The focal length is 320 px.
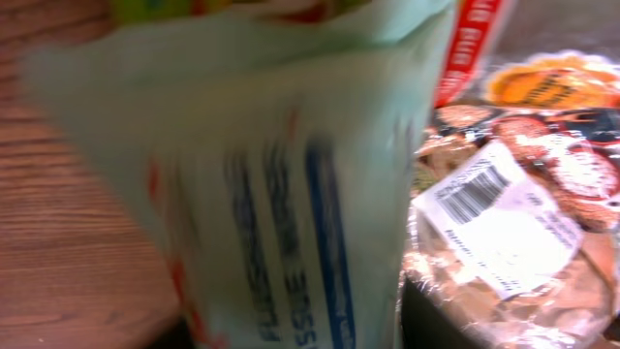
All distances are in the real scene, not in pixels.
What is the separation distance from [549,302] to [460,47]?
98 mm

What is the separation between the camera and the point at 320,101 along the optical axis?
10.3 cm

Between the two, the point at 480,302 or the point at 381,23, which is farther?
the point at 480,302

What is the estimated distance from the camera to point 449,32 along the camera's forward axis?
89 millimetres

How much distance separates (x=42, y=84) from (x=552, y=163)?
0.17 metres

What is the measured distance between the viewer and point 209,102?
10.4 centimetres

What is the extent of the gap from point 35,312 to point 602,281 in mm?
337

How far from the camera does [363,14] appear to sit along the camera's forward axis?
0.277ft

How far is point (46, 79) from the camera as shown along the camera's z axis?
0.10 m

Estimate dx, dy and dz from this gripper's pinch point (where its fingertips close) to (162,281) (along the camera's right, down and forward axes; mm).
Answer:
(-92, 32, 99)

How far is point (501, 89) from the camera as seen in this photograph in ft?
0.32

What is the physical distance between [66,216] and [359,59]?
15.3cm

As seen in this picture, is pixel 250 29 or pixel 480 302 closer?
pixel 250 29

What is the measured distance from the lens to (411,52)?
0.09 m

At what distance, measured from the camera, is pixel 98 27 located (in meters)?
0.09

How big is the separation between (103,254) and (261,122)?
0.432 feet

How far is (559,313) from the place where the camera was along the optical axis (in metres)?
0.12

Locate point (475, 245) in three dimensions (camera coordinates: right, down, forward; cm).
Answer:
(5.8, 2.5, 11.1)

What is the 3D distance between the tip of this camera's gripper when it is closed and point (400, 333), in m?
0.04

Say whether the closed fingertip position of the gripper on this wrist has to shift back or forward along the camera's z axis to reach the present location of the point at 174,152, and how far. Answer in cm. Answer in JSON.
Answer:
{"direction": "forward", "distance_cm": 2.3}

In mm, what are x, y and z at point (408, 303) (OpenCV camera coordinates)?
(21, 28, 69)

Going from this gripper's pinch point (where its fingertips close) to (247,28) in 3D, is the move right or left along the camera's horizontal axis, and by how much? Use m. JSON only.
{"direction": "left", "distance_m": 0.017}

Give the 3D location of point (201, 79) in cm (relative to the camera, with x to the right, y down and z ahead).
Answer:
(-3.4, -3.0, 9.8)

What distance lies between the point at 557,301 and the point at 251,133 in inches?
5.03
